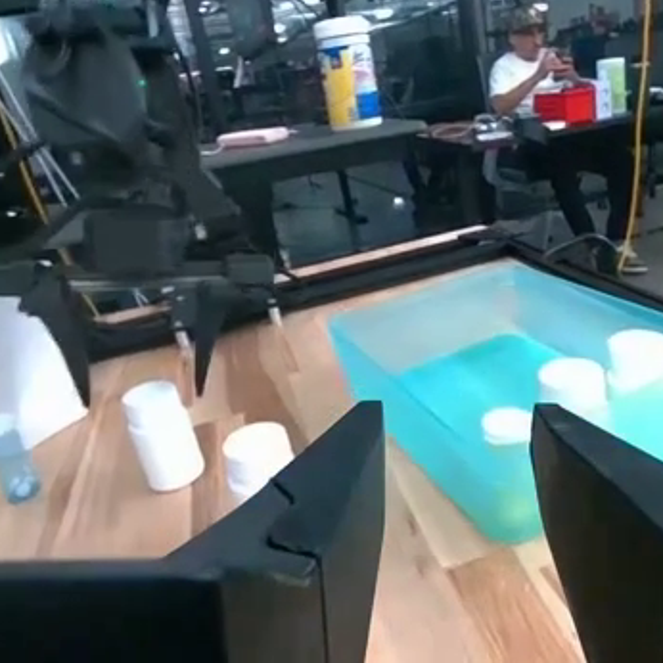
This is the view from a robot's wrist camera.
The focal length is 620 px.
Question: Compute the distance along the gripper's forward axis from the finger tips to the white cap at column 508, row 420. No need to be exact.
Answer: about 8 inches

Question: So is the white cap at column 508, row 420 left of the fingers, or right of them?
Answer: right

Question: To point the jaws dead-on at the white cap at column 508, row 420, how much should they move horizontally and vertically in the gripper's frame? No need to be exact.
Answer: right 2 inches; down 5 inches

